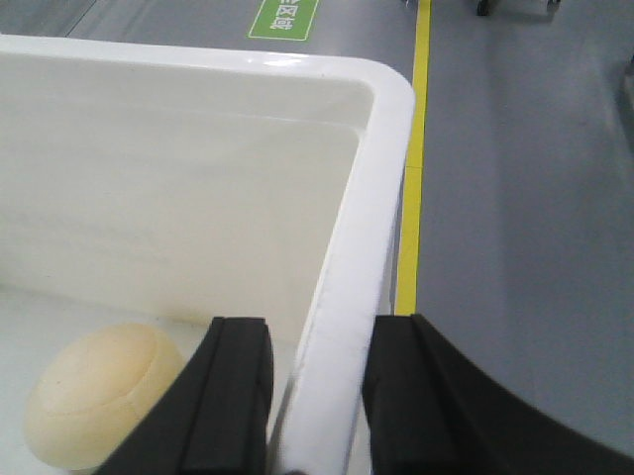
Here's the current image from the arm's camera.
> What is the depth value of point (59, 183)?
26.8cm or so.
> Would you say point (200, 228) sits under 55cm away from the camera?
Yes
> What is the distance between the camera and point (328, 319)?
Roughly 10.8cm.
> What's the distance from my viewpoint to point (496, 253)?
The camera is 102.9cm from point (496, 253).
